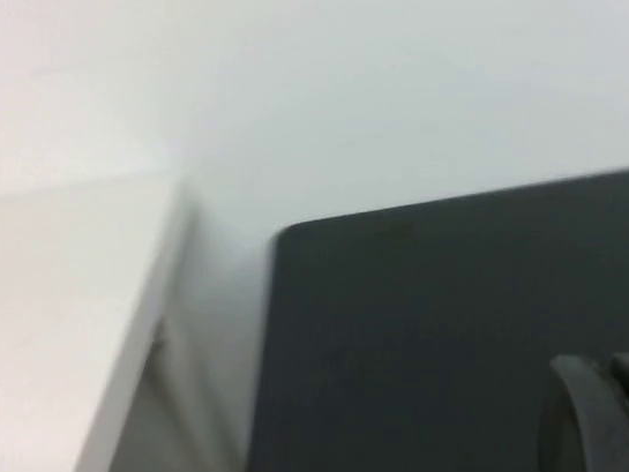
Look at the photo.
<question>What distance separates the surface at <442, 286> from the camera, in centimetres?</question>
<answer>It's about 60.9 centimetres away.</answer>
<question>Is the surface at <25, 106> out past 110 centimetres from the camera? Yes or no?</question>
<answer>no</answer>
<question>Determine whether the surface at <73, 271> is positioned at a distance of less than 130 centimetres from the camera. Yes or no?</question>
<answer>yes</answer>
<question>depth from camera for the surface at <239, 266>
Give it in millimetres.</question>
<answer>The surface at <239, 266> sits about 740 millimetres away.</answer>
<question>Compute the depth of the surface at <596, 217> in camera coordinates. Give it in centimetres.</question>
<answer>It's about 66.3 centimetres away.</answer>
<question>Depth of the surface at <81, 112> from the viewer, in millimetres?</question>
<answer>It's roughly 635 millimetres from the lens.</answer>
